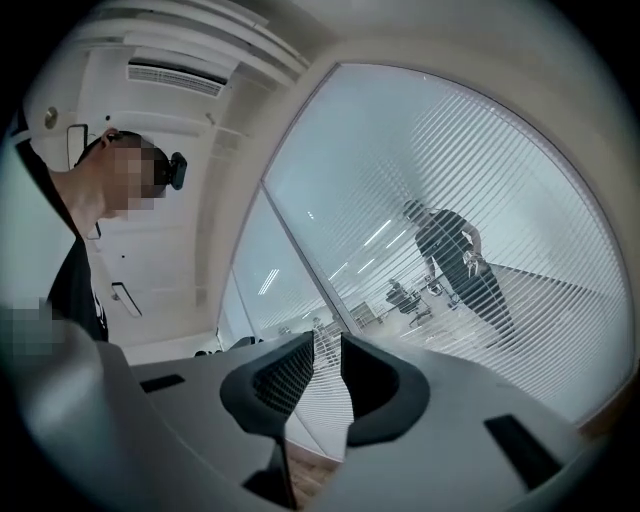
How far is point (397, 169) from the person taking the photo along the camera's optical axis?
450 millimetres

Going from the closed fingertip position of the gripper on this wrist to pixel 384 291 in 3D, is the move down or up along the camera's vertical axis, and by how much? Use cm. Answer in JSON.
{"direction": "down", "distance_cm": 7.7}

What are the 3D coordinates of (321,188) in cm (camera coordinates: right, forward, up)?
(-0.1, 66.6, 30.8)

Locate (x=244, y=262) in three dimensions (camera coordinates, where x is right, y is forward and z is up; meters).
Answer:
(-0.673, 1.234, -0.067)

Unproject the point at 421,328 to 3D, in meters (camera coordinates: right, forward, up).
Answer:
(0.331, 0.419, -0.244)

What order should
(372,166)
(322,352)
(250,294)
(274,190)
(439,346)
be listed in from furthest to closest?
(250,294)
(274,190)
(322,352)
(372,166)
(439,346)

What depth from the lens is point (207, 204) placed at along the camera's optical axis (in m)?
1.650

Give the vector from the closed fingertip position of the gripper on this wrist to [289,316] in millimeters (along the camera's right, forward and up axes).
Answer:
(-182, 735, -310)

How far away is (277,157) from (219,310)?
244.1cm

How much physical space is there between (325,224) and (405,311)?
469 mm

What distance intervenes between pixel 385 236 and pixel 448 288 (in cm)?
26.4

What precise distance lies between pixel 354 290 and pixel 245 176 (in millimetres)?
1300

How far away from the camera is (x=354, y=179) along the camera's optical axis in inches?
21.91

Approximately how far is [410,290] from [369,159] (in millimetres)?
499

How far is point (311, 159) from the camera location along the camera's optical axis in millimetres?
693

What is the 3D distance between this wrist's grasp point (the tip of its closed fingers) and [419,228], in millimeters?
472

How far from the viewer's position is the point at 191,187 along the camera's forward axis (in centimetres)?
137.6

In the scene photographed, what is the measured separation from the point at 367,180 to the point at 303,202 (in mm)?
345

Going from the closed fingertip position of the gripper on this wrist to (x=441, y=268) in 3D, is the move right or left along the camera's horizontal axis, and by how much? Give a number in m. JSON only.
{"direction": "right", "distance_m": 0.370}

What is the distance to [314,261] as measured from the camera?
0.703 metres

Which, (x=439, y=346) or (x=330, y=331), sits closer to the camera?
(x=439, y=346)

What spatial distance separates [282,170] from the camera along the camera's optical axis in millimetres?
851

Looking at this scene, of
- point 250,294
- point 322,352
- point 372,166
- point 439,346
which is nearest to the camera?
point 439,346

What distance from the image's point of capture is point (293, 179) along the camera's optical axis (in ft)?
2.584

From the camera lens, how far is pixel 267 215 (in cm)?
95.1

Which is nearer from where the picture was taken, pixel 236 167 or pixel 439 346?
pixel 439 346

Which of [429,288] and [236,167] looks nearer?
[429,288]
